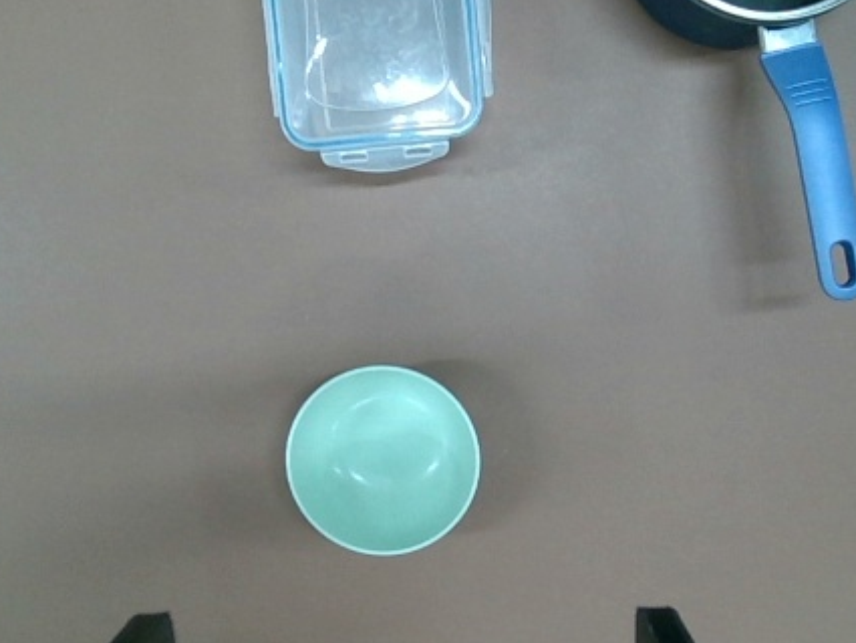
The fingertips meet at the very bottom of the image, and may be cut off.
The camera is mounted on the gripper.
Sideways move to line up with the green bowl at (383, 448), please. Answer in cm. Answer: left 4
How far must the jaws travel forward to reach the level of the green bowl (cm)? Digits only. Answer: 41
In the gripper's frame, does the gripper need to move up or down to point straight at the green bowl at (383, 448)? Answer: down
